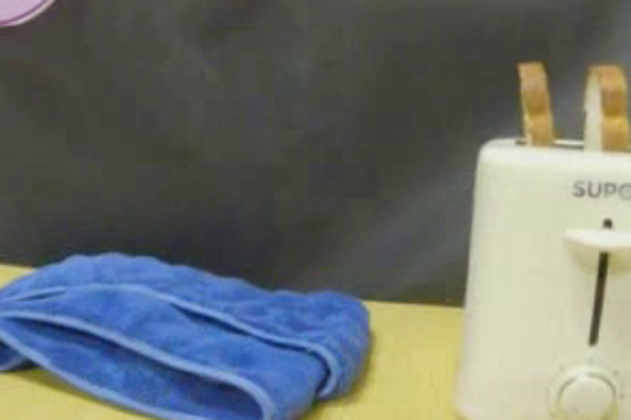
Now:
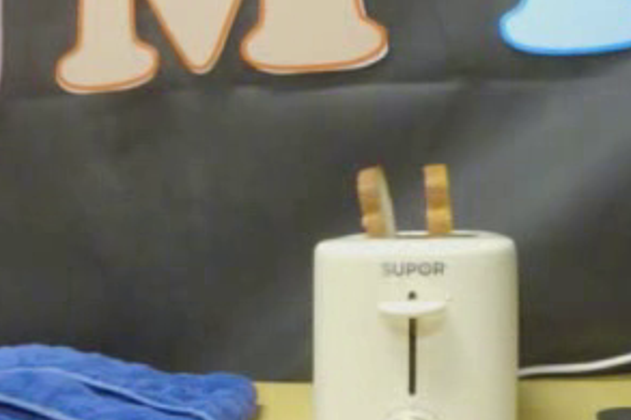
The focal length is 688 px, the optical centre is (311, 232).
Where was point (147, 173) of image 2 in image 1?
[247, 62]
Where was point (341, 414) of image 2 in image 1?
[499, 363]
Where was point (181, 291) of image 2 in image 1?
[280, 197]
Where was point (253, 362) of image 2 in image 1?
[362, 275]
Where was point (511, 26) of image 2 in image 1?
out of view
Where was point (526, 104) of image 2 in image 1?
out of view
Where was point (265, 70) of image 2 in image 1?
out of view
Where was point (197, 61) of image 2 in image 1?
out of view
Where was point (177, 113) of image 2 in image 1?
out of view
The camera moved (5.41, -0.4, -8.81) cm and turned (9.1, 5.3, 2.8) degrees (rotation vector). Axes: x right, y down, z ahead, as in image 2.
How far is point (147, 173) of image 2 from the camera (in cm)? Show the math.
Same point in image 1: (247, 62)
Lens distortion: too large to triangulate
Depth ≈ 77.9 cm
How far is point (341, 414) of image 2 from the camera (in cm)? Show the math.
Same point in image 1: (499, 363)
Lens distortion: too large to triangulate
Depth ≈ 43.3 cm
